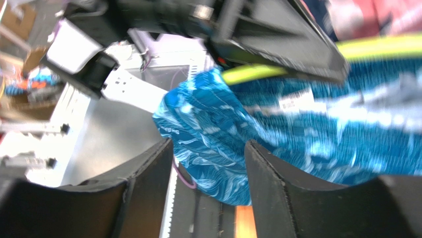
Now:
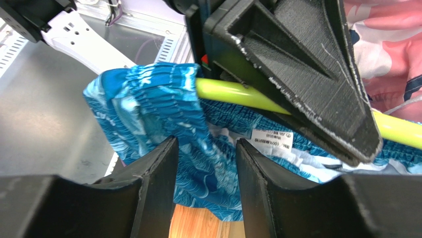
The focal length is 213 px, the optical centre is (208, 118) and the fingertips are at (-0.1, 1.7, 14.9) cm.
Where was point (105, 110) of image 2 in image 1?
[170, 124]
